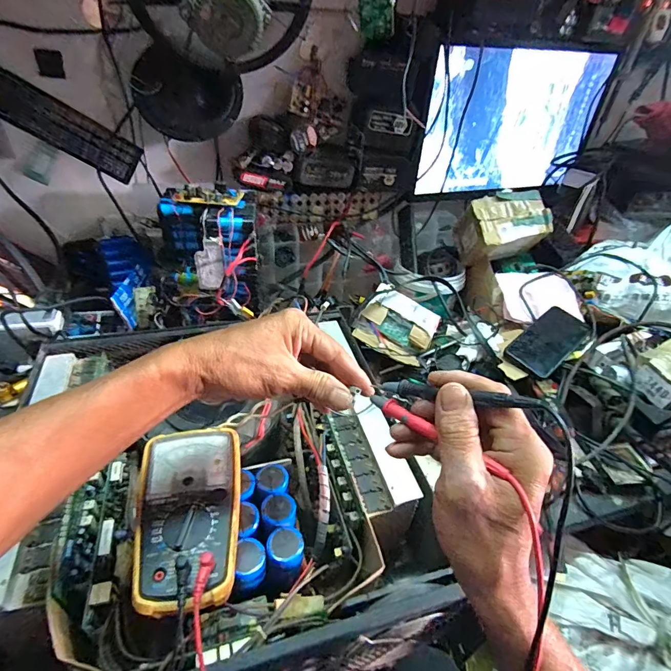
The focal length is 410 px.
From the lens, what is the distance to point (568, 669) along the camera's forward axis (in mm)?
235

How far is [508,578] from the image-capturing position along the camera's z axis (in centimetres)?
24.2

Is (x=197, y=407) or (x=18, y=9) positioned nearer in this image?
(x=197, y=407)

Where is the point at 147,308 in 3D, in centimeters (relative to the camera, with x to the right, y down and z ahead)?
(-30.9, -4.5, 66.5)

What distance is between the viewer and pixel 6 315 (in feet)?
2.010

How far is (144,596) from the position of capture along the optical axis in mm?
311

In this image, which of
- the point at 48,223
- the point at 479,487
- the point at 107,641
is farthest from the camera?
the point at 48,223

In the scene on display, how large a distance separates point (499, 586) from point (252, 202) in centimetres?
59.0

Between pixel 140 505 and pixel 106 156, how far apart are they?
0.606 metres

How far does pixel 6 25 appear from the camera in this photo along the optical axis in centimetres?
57.6

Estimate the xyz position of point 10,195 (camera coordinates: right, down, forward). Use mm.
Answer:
(-534, -229, 665)

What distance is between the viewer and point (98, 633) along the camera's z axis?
347mm

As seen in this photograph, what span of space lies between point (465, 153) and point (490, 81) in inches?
4.99

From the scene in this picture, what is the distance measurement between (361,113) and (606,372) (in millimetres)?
603

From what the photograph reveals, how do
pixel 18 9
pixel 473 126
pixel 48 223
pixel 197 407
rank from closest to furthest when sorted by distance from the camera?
pixel 197 407 → pixel 18 9 → pixel 48 223 → pixel 473 126

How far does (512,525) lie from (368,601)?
7.17 inches

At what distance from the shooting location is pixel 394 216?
33.32 inches

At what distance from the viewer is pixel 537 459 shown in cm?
24.7

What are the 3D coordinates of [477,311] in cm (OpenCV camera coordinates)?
(27.5, -4.6, 78.3)

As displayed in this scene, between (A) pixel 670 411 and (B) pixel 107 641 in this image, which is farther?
(A) pixel 670 411

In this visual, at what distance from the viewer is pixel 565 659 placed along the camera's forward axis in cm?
23.8

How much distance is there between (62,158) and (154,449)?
56.6 centimetres

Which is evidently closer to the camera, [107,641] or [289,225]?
[107,641]
